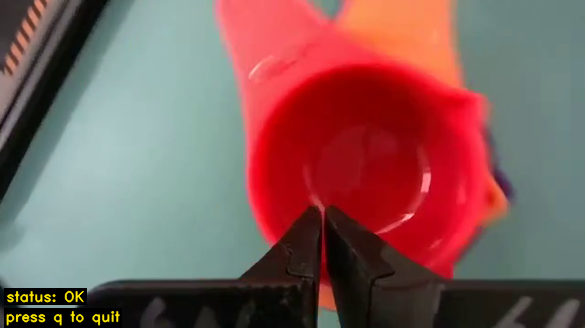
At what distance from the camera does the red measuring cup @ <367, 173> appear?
Approximately 5.0 inches.

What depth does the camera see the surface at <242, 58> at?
Approximately 6.7 inches.

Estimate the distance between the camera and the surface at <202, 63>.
Approximately 7.2 inches.

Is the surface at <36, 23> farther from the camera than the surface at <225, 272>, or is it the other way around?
The surface at <36, 23>.

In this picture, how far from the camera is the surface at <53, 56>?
Approximately 7.8 inches.

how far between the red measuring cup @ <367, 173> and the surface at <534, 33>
Approximately 4.2 inches.

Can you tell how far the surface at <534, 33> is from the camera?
Approximately 5.4 inches.

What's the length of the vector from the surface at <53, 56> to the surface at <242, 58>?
Approximately 5.4 inches.

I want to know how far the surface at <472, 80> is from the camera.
Approximately 5.7 inches.

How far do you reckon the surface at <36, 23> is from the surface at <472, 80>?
Approximately 10.8 inches.

